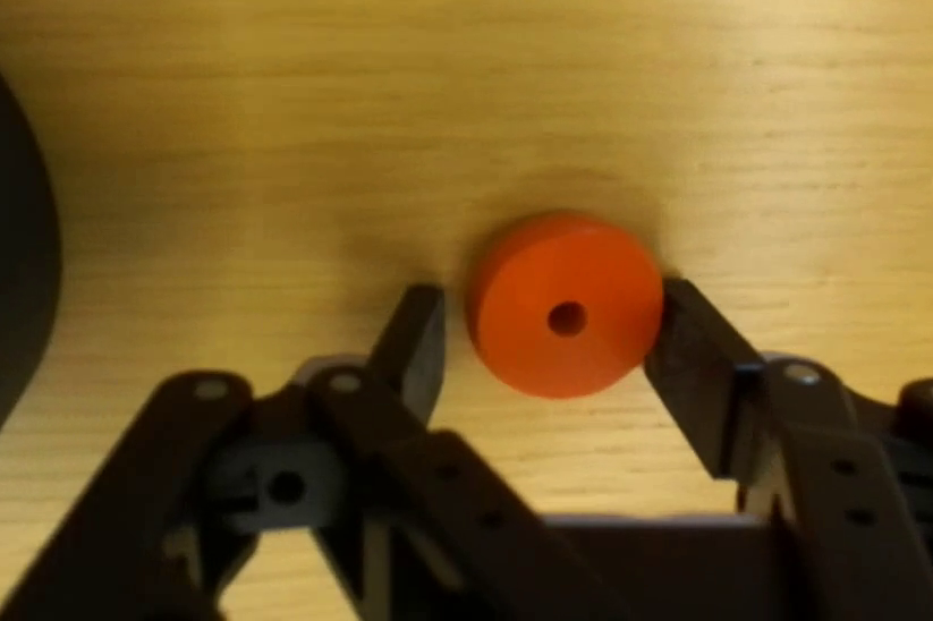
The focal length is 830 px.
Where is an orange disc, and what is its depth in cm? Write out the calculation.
Position in the image: (563, 307)
Opposite edges: (468, 305), (662, 305)
Size in the image = 662 - 468 = 194 px
True size ≈ 3.7 cm
Distance = focal length · true size / size in the image = 830 · 3.7 / 194 = 15.8 cm
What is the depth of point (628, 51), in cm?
15.1
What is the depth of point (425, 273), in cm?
16.2
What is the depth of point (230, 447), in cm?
10.7
